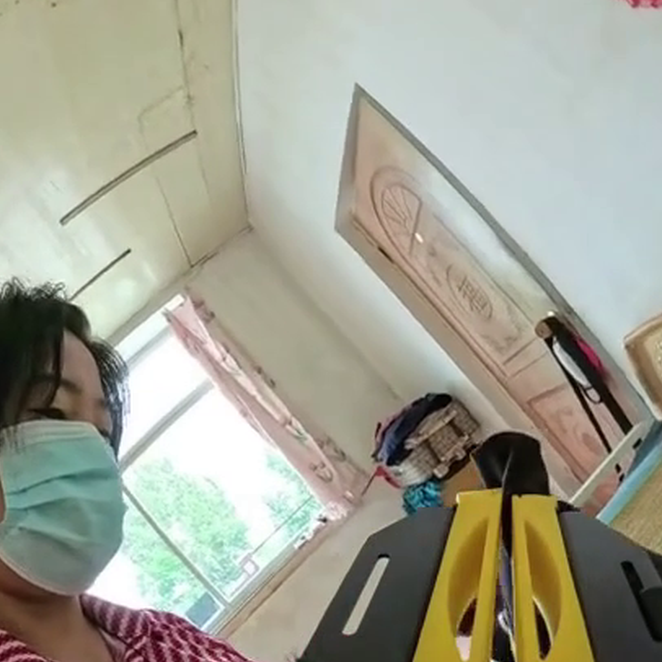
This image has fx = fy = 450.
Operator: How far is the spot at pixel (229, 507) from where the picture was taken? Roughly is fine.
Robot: 12 feet
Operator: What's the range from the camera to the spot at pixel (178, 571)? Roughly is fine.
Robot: 11 feet
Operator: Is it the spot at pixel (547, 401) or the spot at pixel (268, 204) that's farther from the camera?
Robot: the spot at pixel (268, 204)
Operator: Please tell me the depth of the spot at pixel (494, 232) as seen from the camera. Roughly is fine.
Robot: 5 feet
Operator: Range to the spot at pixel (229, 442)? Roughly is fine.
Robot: 12 feet
